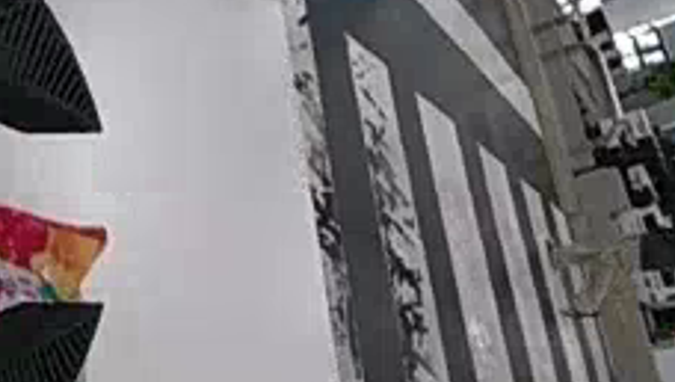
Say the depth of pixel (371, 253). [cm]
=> 247.3 cm
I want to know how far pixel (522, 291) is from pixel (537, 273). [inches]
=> 20.1 in
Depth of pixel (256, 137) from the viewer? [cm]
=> 61.8 cm
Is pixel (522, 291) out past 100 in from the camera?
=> Yep
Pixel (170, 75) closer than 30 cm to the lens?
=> Nope
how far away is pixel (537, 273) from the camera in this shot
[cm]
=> 460.2 cm
